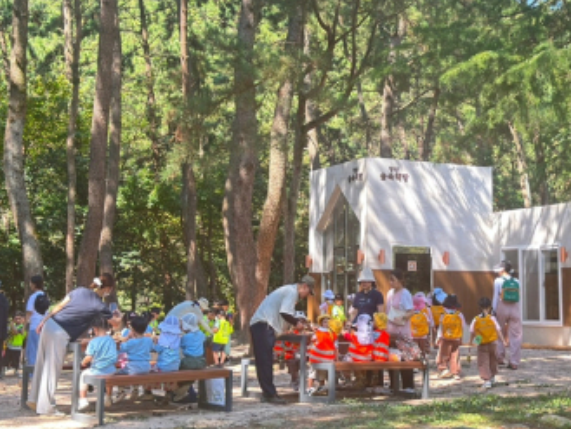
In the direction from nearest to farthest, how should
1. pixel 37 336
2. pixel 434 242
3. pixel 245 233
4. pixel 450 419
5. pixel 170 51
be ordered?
pixel 450 419
pixel 37 336
pixel 245 233
pixel 434 242
pixel 170 51

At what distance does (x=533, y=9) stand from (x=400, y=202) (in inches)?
539

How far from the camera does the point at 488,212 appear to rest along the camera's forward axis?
26.0 metres

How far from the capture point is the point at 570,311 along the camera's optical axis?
81.7ft

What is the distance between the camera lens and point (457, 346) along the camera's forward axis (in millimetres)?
15189

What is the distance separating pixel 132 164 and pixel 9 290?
5.77 meters

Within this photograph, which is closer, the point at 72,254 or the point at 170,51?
the point at 72,254

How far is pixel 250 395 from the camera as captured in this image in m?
13.3

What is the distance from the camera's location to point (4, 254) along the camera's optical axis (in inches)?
1296

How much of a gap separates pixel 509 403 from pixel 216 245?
28.7 meters

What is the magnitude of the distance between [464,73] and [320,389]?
4560 millimetres

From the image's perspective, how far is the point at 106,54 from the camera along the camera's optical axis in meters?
18.5

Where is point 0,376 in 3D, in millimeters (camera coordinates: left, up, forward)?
(4417, -2504, 16457)

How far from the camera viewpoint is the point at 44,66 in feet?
102

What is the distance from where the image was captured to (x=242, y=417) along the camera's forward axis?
10887mm

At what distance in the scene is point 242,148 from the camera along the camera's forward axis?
1952cm

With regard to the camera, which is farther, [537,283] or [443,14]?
[537,283]

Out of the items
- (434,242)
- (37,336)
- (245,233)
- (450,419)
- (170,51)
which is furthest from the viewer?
(170,51)

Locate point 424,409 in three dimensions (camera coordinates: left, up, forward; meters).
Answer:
(-1.53, -2.14, 11.23)

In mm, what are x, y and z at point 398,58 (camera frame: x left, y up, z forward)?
(-1782, 2472, 15925)

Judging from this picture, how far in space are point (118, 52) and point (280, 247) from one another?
13.1 metres

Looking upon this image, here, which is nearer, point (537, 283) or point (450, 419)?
point (450, 419)

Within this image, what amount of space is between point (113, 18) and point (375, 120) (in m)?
23.5
